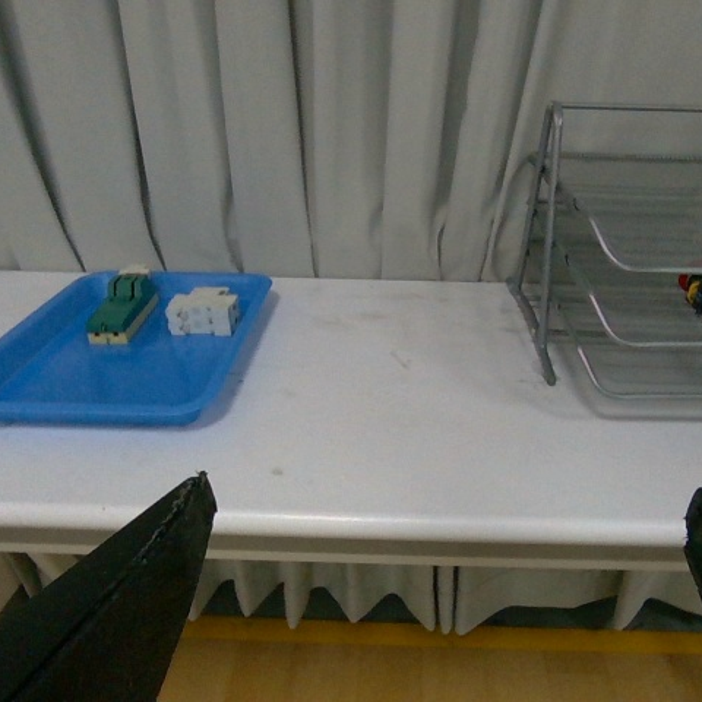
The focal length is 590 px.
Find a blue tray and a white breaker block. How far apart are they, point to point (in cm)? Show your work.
Blue tray: pixel (43, 373), depth ≈ 62.4 cm
White breaker block: pixel (205, 310), depth ≈ 67.8 cm
Offset across the image ≈ 17.5 cm
Depth offset = 67.8 - 62.4 = 5.4 cm
Distance = √(offset across the image² + depth offset²) = √(17.5² + 5.4²) = 18.3 cm
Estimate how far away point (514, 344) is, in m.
0.685
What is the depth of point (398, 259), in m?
0.820
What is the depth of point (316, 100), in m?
0.695
